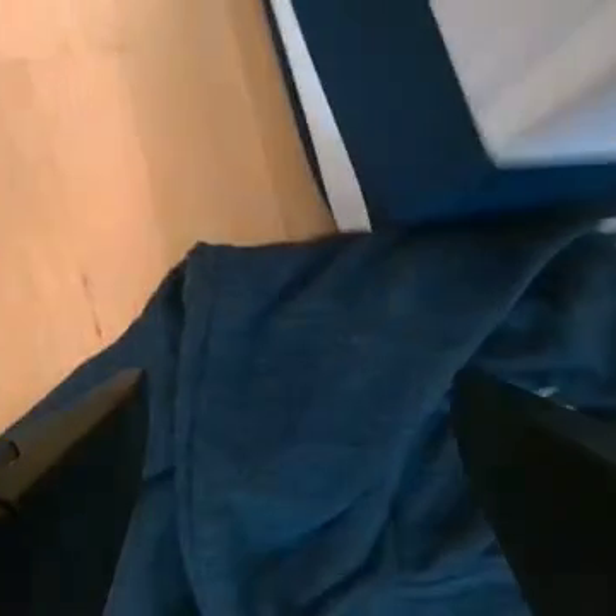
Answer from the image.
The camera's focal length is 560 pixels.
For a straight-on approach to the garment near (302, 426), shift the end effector 0.4 cm to the right and 2.5 cm down.
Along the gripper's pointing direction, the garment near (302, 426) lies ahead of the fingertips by 3.0 cm.
